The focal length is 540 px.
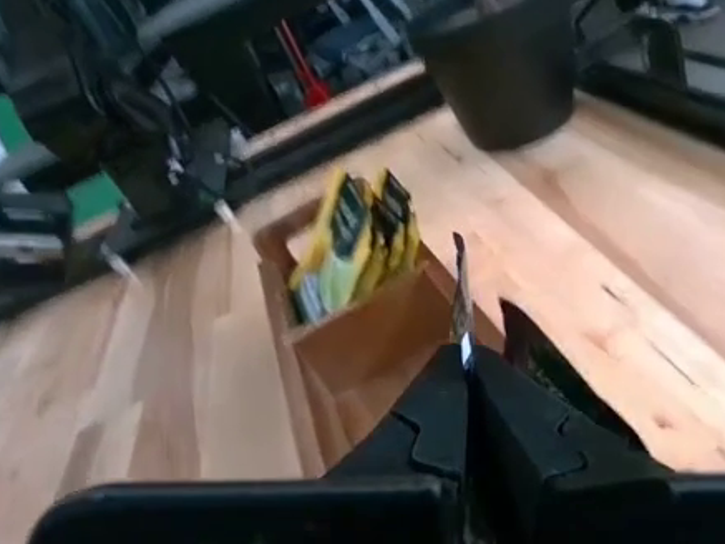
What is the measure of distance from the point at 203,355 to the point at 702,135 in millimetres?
331

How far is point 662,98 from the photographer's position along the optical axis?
1.076 feet

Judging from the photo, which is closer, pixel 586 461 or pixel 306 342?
pixel 586 461

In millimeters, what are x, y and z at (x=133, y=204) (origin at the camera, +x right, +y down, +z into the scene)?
(-208, -62, 519)

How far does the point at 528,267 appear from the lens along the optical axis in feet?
0.912

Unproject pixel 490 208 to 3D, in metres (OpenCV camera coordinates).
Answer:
(0.082, -0.041, 0.339)

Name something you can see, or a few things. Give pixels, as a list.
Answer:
- thin dark sachet (460, 307)

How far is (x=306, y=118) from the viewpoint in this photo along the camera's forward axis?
2.047 feet

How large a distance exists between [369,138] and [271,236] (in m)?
0.257

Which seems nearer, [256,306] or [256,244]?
[256,244]

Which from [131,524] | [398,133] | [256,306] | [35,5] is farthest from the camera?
[398,133]

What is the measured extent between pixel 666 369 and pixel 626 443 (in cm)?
16.0

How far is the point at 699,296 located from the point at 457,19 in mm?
273

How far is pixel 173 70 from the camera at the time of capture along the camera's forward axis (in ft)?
2.764

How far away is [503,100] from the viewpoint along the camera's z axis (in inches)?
14.29

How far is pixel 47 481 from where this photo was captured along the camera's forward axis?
0.315 m

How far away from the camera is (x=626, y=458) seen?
6.0cm

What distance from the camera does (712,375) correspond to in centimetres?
18.6
